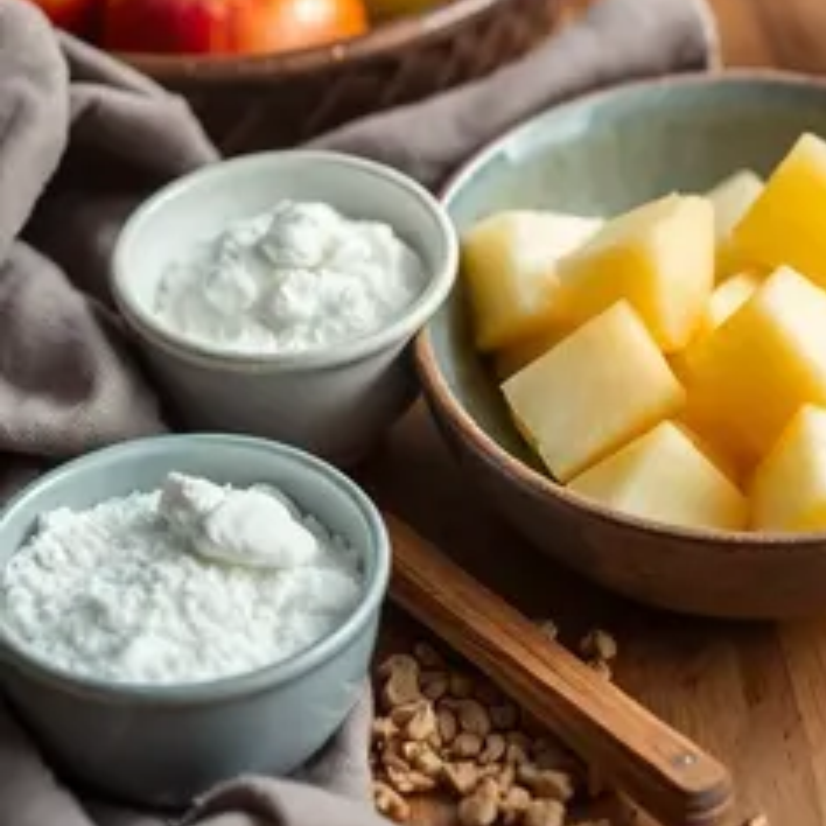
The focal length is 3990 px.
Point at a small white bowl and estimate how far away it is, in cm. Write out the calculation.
Pixel: (306, 379)
Opposite edges: (141, 208), (414, 390)
Span in the image = √((414 - 141)² + (390 - 208)²) = 328 px
Real span ≈ 7.7 cm
Depth = focal length · real span / span in the image = 3990 · 7.7 / 328 = 93.7 cm
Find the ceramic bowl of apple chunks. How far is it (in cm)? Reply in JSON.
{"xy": [761, 341], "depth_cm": 91.3}
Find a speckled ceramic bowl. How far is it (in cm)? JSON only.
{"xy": [698, 159], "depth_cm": 102.9}
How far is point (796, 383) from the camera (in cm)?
91.0
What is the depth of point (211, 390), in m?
0.92
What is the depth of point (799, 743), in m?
0.89
